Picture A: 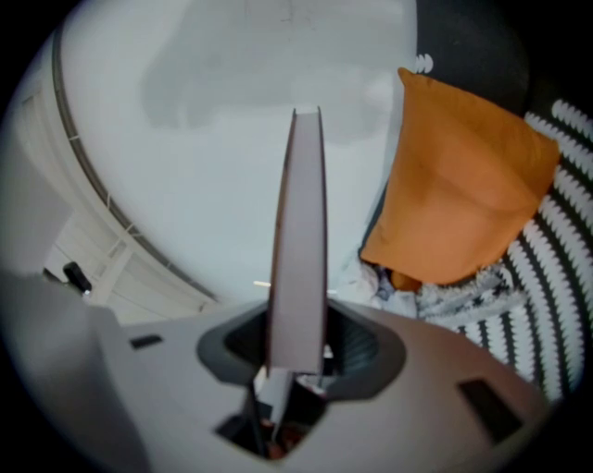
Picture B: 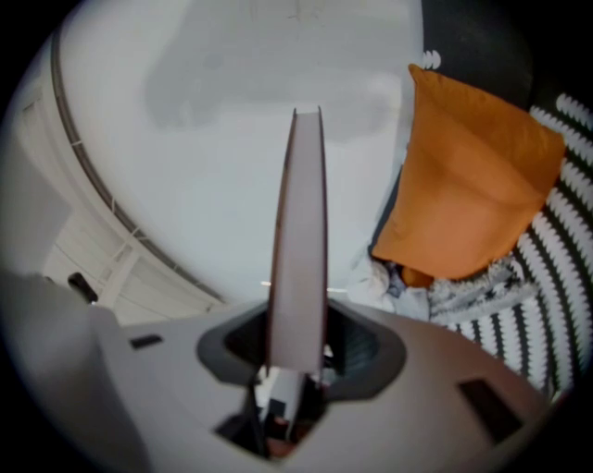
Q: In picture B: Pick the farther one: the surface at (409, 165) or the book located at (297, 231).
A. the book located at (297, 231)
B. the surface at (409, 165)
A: B
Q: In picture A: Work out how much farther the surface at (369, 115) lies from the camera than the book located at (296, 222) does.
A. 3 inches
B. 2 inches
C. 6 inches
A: C
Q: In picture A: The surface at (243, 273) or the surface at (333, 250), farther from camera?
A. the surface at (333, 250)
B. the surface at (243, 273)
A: B
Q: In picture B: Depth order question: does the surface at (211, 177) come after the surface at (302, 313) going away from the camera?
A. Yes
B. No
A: A
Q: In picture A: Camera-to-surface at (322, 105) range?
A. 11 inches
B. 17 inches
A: A
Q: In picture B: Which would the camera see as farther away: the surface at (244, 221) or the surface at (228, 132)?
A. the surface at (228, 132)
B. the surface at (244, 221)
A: B
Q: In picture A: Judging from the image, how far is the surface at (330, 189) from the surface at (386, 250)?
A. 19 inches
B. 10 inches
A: B
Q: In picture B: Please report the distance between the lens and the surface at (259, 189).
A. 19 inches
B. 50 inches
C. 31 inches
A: A
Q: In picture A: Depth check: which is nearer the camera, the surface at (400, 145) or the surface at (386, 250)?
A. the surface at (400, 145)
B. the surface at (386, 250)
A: A
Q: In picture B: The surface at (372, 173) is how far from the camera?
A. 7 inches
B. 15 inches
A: B
